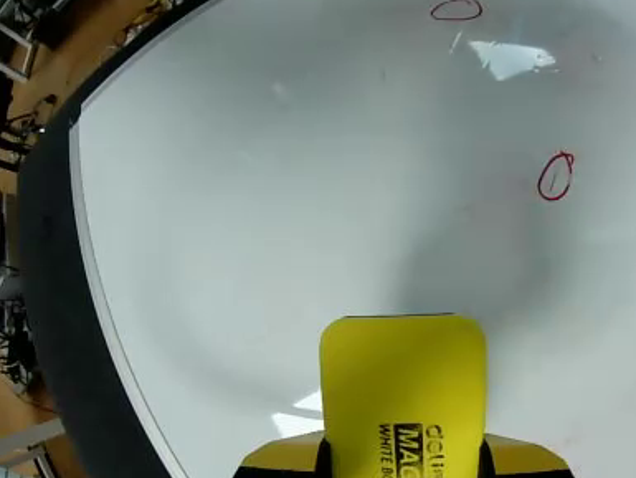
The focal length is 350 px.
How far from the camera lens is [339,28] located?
0.778ft

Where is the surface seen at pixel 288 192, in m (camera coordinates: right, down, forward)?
(-0.020, -0.029, 0.221)

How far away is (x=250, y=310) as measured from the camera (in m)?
0.21

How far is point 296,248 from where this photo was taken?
0.700 ft

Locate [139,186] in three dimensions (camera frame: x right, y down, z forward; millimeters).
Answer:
(-148, -46, 258)

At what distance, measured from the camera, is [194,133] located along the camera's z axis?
0.824 ft

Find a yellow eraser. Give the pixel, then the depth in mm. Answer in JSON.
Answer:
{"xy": [400, 401], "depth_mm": 85}

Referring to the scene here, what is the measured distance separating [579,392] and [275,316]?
0.20 meters

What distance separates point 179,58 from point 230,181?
0.15m

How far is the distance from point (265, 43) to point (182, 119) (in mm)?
87

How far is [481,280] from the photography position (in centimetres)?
18.3

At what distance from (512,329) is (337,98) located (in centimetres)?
18.7

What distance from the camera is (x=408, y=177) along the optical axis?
0.668ft

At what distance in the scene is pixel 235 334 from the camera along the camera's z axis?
0.706 ft

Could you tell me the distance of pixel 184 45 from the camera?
0.28 metres

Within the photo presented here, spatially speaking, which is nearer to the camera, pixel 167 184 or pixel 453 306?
pixel 453 306

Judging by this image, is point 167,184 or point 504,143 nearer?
point 504,143

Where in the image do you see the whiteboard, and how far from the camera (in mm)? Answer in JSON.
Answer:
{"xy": [283, 164], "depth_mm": 226}

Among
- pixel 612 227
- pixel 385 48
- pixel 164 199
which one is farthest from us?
pixel 164 199
